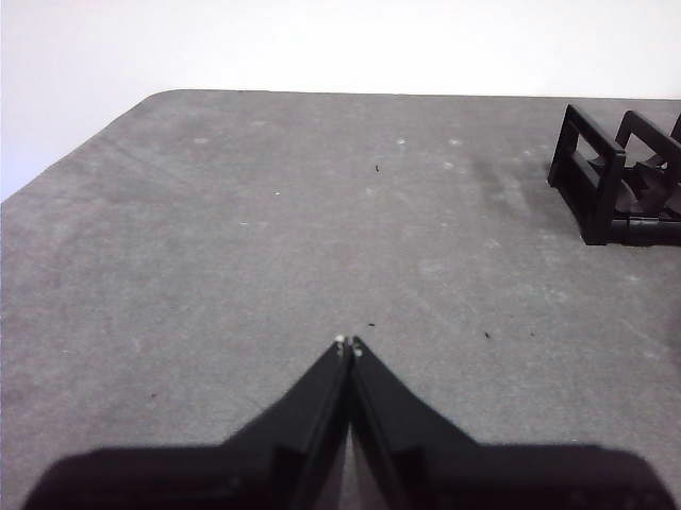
Operator: Is the point at (195, 139) less than 110cm away from where the picture was taken?
Robot: Yes.
Operator: Out of the point at (271, 425) and the point at (311, 145), which one is the farther away?
Robot: The point at (311, 145).
Operator: Depth estimate for the point at (562, 157), please. Use centimetres.
Robot: About 46.9cm.
Operator: Which of these two is further from the camera: the point at (409, 207), the point at (322, 319)?
Robot: The point at (409, 207).
